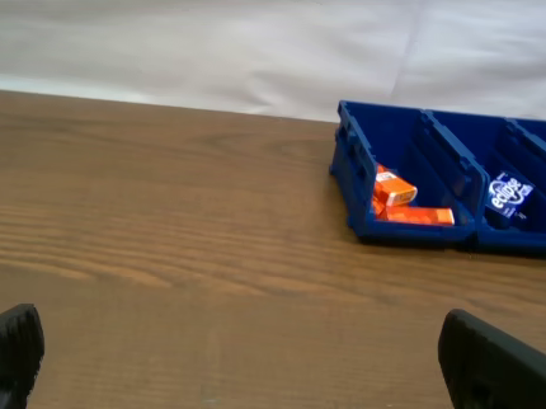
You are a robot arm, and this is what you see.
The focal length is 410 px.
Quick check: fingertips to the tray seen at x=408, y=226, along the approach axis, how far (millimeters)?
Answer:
242
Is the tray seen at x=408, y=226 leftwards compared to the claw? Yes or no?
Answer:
No
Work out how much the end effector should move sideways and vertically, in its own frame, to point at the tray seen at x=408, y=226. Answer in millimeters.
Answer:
138 right, 121 down
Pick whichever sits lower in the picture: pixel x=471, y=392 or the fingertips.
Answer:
Pixel x=471, y=392
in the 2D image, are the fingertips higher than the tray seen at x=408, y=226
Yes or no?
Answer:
No
